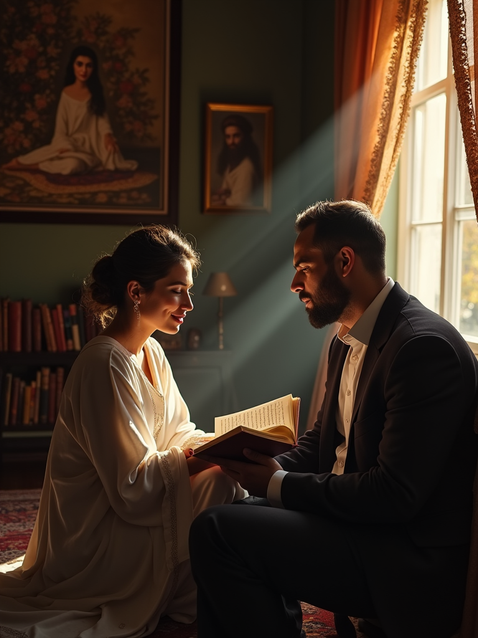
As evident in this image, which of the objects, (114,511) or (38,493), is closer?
(114,511)

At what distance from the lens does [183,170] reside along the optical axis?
16.7 ft

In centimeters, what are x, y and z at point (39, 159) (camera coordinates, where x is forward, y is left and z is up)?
(484, 142, 114)

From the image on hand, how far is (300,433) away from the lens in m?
4.83

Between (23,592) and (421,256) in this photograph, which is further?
(421,256)

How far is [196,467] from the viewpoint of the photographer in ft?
7.44

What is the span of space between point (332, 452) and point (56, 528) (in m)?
0.97

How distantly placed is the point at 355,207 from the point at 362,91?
5.42 ft

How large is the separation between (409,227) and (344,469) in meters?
2.05

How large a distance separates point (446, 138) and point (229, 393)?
2680 mm

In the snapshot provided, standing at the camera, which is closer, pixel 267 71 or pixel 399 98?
pixel 399 98

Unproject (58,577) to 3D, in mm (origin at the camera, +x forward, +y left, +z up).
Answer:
(2285, 609, -871)

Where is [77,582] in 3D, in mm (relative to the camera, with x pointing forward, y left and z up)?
(2254, 536, -875)

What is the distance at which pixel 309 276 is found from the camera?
85.4 inches

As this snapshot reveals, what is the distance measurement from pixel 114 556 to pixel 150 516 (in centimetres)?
18

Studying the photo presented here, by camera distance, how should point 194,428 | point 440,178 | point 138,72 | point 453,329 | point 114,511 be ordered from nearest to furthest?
point 453,329
point 114,511
point 194,428
point 440,178
point 138,72

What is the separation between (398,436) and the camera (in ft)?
5.56

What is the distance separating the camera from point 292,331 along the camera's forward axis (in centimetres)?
530

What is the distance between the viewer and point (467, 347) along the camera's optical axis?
70.7 inches

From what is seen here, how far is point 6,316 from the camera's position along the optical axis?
458cm

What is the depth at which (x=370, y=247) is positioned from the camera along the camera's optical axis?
208cm

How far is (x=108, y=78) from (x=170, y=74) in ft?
1.46

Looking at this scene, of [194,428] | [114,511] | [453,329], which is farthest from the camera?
[194,428]
